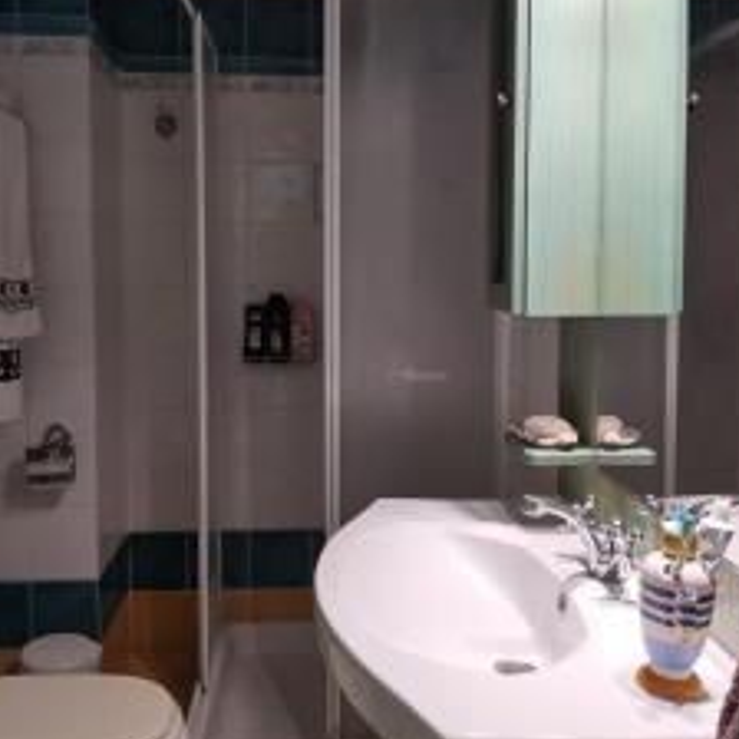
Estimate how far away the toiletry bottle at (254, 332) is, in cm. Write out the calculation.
Edge pixels: (256, 301), (254, 364)
Physical size ~ 20.0 cm
Size in the image = sqrt((256 - 254)**2 + (364 - 301)**2) = 63 px
Focal length ~ 870 px
Depth = focal length * physical size / size in the image = 870 * 20.0 / 63 = 276.2 cm
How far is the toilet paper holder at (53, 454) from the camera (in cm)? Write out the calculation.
Edge pixels: (52, 422), (52, 486)
Physical size ~ 17.7 cm
Size in the image = 486 - 422 = 64 px
Depth = focal length * physical size / size in the image = 870 * 17.7 / 64 = 240.6 cm
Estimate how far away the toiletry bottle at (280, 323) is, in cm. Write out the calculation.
Edge pixels: (279, 291), (281, 363)
Physical size ~ 22.7 cm
Size in the image = sqrt((281 - 279)**2 + (363 - 291)**2) = 72 px
Depth = focal length * physical size / size in the image = 870 * 22.7 / 72 = 274.3 cm
